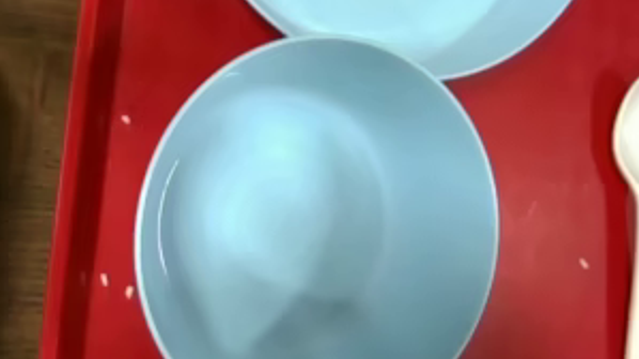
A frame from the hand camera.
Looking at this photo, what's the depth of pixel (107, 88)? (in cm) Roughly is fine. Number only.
22
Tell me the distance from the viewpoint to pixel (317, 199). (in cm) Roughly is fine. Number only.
25
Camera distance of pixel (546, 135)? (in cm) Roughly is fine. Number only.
30
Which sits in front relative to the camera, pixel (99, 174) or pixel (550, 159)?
pixel (99, 174)
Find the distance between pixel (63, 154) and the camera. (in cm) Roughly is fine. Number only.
21
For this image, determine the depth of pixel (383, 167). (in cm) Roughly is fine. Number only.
26
